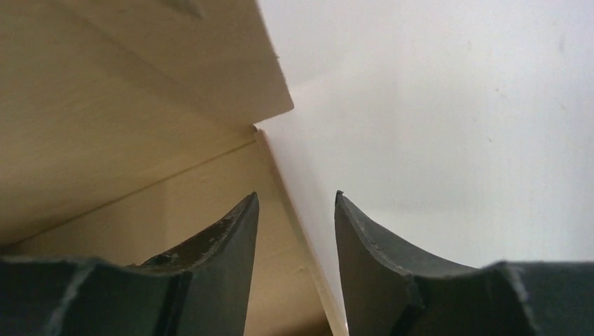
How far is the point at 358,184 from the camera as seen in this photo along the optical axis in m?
0.189

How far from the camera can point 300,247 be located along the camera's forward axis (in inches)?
7.51

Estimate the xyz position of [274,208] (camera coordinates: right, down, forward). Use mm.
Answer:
(-16, 25, 192)

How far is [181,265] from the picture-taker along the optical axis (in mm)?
69

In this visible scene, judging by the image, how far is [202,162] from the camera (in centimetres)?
18.8

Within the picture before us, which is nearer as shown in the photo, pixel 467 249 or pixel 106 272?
pixel 106 272

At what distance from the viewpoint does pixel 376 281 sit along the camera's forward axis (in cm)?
7.6

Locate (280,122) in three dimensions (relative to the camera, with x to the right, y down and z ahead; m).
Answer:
(-0.012, -0.029, 0.192)

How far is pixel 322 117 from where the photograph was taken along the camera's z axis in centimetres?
19.1

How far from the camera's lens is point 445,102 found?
0.612 ft

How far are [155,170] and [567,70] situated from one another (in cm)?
24.9

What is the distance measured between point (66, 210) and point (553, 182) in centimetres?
28.4

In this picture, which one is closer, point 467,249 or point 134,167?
point 134,167

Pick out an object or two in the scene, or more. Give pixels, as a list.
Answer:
- box (105, 140)

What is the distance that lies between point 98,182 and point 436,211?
184 mm

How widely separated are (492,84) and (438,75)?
0.109 ft

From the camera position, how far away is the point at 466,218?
18.4cm

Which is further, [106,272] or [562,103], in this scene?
[562,103]
